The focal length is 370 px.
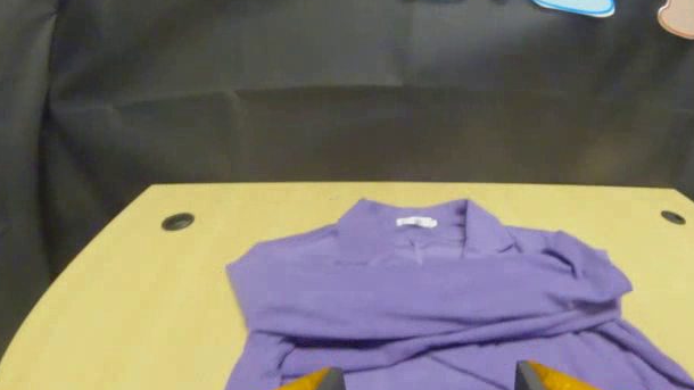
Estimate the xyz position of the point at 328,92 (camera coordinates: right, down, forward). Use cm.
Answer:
(-4.2, -21.9, 66.8)

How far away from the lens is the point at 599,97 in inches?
23.08

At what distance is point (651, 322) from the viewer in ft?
0.893

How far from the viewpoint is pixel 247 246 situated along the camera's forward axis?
50.8 centimetres

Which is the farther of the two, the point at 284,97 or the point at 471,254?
the point at 284,97

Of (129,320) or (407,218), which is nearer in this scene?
(129,320)

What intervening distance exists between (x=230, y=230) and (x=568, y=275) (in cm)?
47.5

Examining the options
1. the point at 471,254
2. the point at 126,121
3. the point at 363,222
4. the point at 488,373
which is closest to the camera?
the point at 488,373

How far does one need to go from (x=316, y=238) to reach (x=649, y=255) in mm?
503

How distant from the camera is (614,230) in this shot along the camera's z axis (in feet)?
1.566

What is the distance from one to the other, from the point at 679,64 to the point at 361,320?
2.847ft

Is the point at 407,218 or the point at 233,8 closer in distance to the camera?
the point at 407,218

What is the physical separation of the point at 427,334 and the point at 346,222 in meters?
0.283

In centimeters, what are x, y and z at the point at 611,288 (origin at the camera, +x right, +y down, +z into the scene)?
(24.6, 10.0, 26.6)

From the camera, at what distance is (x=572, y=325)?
274 mm

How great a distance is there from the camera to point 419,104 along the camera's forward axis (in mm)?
652

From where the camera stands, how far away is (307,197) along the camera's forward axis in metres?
0.668

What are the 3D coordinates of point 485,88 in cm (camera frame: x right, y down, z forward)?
(24.8, -23.3, 61.8)

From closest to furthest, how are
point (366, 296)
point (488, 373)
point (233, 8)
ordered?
point (488, 373)
point (366, 296)
point (233, 8)

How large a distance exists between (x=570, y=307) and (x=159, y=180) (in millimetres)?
891

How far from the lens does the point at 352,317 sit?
297mm

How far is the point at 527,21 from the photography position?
54.2 cm

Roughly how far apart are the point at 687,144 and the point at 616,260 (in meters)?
0.536
